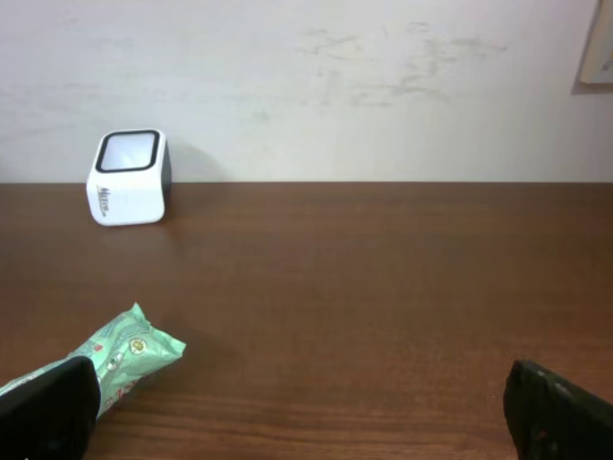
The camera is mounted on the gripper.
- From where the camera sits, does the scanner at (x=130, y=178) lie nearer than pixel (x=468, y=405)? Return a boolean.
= false
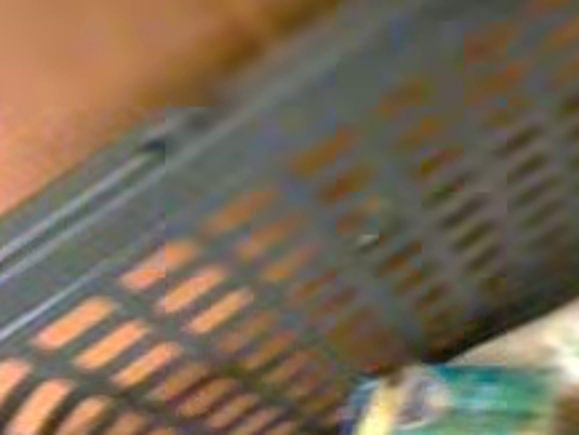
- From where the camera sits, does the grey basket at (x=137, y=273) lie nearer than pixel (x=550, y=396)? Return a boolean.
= true
